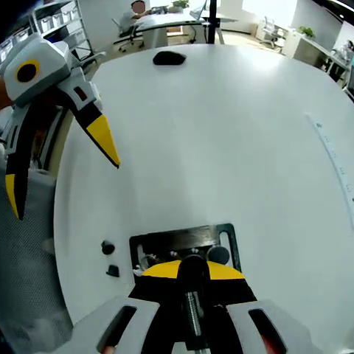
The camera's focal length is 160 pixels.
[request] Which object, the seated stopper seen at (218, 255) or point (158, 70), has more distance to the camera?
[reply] point (158, 70)
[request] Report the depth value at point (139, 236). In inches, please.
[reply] 7.6 in
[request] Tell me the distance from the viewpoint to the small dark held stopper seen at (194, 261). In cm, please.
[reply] 11.3 cm
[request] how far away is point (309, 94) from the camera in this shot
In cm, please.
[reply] 31.4 cm
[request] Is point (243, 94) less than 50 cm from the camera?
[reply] yep
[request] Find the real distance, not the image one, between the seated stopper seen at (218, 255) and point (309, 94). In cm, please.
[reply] 54.6 cm
